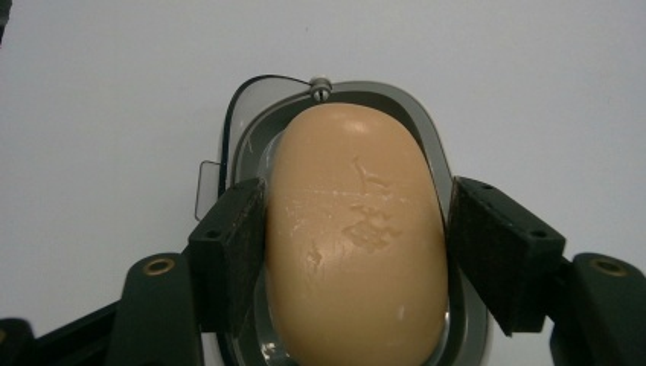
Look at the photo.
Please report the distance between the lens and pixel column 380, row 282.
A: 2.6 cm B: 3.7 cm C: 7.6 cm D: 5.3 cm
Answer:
C
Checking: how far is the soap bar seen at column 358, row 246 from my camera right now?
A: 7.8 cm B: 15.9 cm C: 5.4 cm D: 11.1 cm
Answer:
A
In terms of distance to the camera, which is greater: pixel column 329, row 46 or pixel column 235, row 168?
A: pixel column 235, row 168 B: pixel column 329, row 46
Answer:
B
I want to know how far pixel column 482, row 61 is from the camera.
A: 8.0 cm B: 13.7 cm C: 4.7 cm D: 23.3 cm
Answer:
D
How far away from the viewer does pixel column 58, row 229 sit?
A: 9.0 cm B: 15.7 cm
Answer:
B
